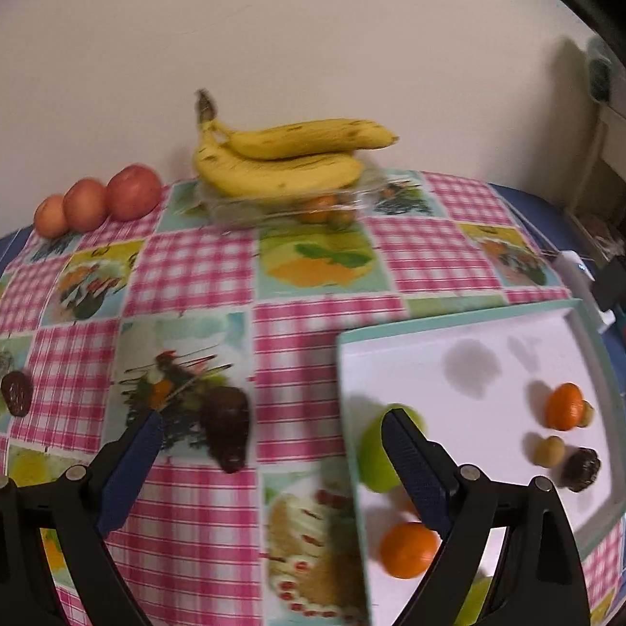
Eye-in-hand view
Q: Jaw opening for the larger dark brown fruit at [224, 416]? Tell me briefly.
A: Around 0.027 m across.
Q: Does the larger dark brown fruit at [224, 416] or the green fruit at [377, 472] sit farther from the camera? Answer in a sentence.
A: The larger dark brown fruit, it's more distant.
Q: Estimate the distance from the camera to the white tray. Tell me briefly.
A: Around 0.186 m.
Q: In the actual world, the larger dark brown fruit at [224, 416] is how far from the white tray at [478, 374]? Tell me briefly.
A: Approximately 0.191 m.
